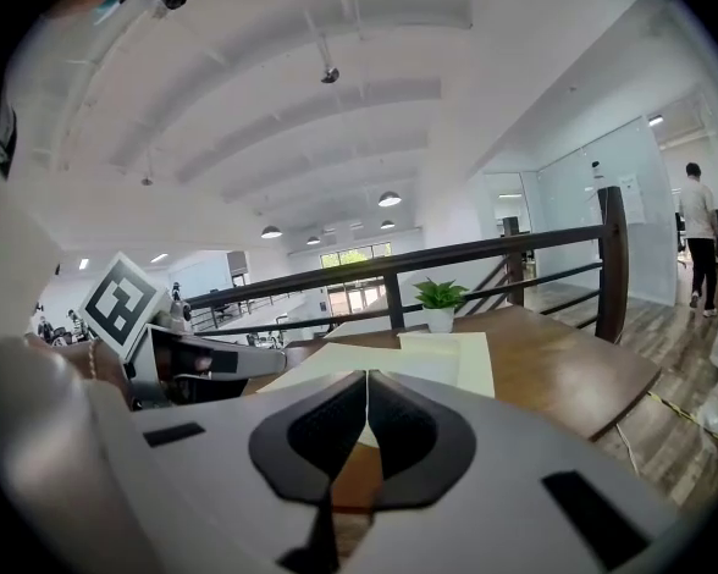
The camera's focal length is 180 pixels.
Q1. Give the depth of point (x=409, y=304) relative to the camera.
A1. approx. 80.3 centimeters

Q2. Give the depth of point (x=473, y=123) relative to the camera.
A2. approx. 175.1 centimeters

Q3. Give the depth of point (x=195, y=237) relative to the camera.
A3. approx. 367.2 centimeters

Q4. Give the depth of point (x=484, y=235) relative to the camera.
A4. approx. 282.5 centimeters

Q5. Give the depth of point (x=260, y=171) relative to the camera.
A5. approx. 351.4 centimeters

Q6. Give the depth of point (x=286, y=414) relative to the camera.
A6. approx. 6.0 centimeters

